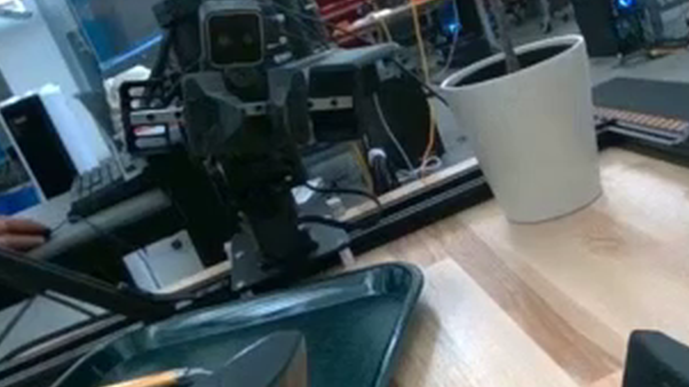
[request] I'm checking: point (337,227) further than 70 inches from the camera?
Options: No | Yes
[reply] No
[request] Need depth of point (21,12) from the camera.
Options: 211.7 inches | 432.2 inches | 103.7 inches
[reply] 211.7 inches
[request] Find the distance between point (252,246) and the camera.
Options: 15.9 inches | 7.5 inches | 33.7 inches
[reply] 33.7 inches
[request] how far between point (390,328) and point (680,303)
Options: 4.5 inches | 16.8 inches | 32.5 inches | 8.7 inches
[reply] 8.7 inches
